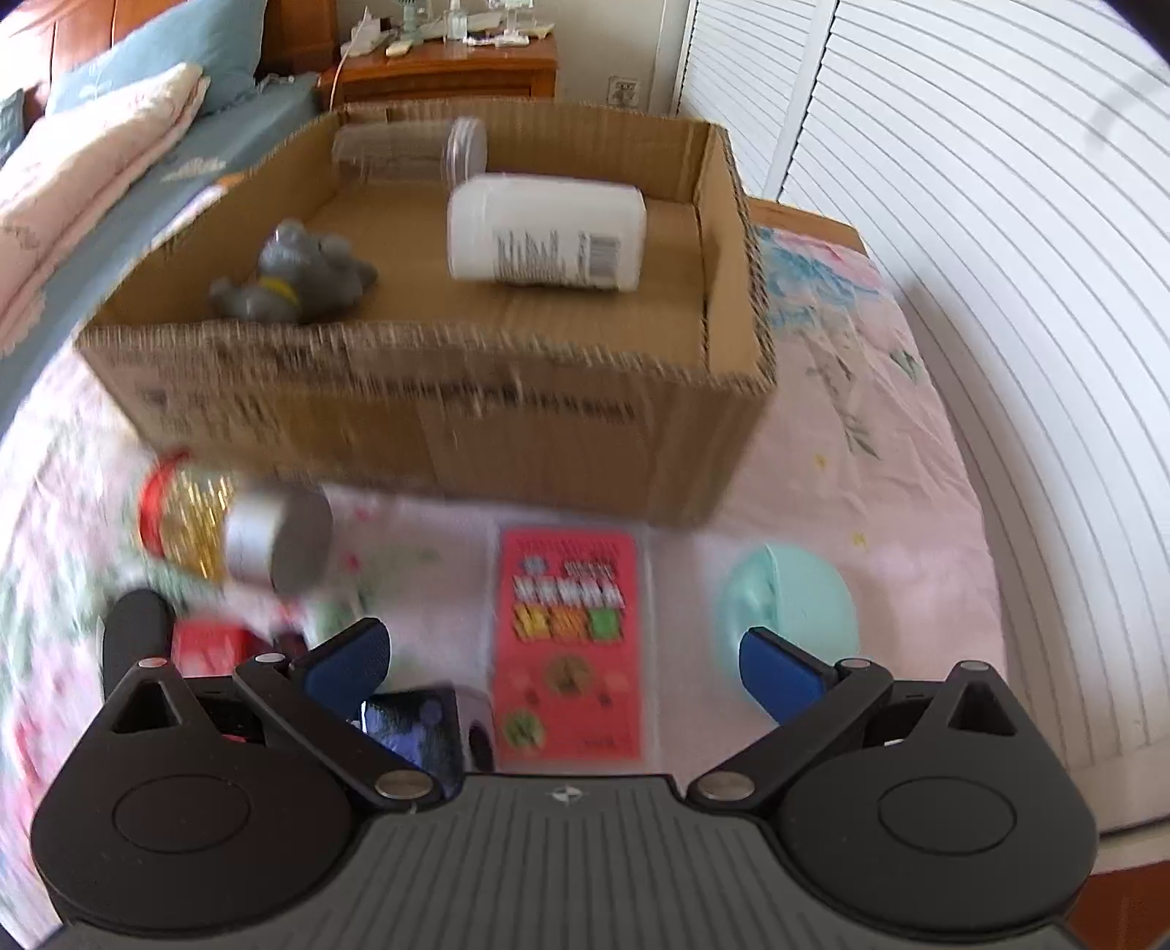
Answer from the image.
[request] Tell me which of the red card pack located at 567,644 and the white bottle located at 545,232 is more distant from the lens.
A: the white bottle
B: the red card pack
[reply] A: the white bottle
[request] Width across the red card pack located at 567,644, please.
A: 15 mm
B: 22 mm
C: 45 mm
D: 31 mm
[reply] C: 45 mm
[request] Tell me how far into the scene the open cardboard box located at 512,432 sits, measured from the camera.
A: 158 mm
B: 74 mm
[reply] A: 158 mm
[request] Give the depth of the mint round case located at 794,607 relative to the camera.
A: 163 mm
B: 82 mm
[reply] A: 163 mm
